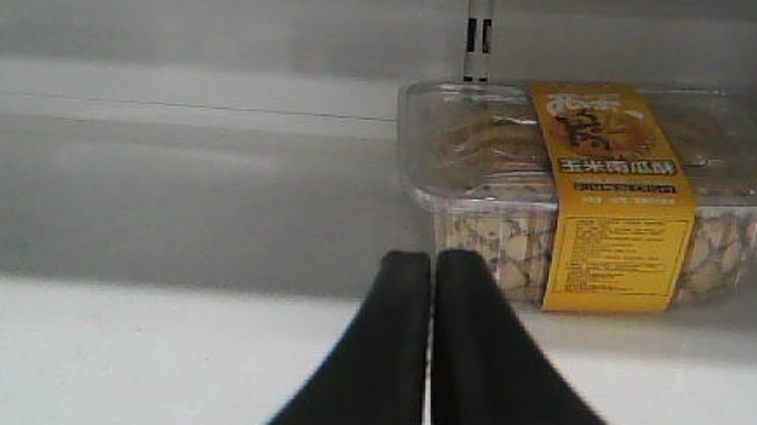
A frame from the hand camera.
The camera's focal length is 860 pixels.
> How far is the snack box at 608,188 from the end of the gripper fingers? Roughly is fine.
Roughly 35 cm.
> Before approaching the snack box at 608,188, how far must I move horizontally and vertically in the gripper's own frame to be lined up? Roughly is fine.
10 cm right, 14 cm down.
